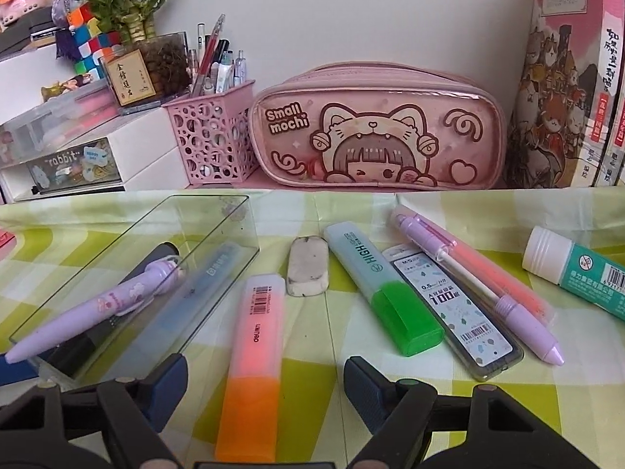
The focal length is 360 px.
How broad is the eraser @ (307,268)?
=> Around 27 mm
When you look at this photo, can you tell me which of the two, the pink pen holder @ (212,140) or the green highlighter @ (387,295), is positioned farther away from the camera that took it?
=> The pink pen holder
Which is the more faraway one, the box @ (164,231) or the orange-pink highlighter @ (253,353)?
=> The box
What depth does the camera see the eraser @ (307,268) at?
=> Around 221 mm
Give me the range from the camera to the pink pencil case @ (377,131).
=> Around 268 mm
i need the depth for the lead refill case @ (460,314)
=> Around 172 mm
